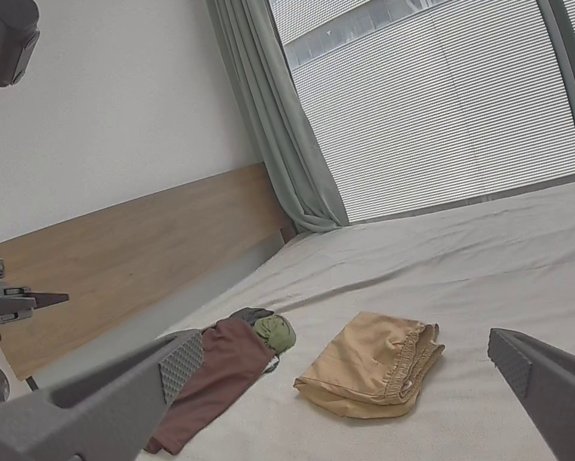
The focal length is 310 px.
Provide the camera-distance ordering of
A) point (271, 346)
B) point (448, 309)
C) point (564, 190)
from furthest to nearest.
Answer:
point (564, 190) → point (271, 346) → point (448, 309)

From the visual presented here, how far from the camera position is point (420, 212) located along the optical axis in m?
1.520

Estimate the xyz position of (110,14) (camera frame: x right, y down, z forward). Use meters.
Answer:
(-0.886, -0.958, 1.162)

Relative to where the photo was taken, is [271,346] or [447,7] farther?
[447,7]

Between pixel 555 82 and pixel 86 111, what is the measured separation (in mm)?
2031

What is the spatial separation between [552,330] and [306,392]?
47.0 cm

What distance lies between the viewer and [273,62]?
4.947ft

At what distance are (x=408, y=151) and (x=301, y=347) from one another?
1.130m

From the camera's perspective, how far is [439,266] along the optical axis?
846 mm

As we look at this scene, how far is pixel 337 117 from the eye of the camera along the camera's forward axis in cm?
158.5

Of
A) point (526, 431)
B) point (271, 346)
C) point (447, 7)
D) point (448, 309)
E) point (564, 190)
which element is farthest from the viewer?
point (447, 7)

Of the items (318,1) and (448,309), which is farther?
(318,1)

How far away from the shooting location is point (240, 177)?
5.298 feet

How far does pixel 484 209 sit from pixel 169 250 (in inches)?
51.46

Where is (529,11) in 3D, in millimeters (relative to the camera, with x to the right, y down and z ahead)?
(1066, -961, 889)

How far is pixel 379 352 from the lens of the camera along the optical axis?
1.854 feet

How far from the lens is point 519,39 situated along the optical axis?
0.966 m

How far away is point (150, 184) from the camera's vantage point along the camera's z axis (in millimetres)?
1276

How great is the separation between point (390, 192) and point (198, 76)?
1.226 m

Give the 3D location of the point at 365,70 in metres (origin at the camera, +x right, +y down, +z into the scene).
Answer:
(0.388, -0.817, 1.412)

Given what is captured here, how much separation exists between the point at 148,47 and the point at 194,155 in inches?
23.40

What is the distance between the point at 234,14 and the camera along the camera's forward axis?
1504 mm

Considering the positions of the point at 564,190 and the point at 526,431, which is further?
the point at 564,190
